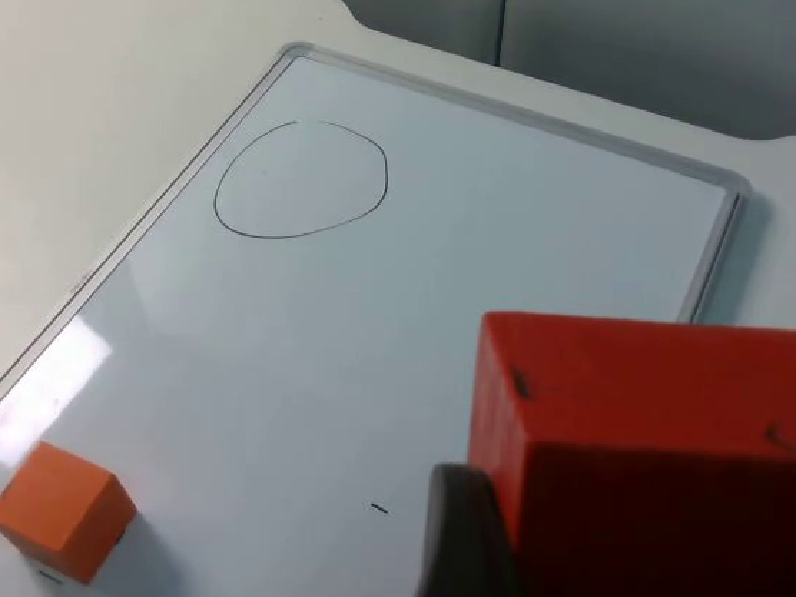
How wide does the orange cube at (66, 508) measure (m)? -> 0.067 m
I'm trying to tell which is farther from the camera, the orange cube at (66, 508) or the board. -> The board
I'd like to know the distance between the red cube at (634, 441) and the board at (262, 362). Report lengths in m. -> 0.485 m
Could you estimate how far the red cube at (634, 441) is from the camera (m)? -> 0.092 m
